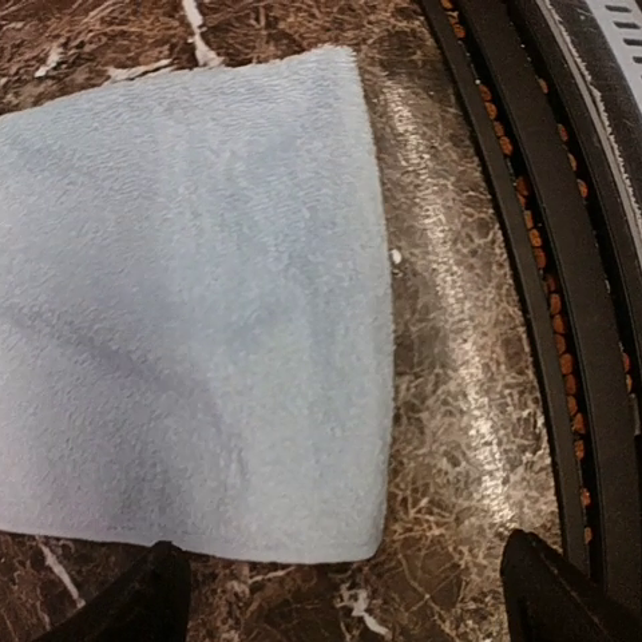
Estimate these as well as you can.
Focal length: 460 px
To be level with the pale blue towel at (x=155, y=324), the gripper must still advance 3.0in.
To face the pale blue towel at (x=155, y=324) head-on, the hand should translate 2.6in left and 0.9in up.
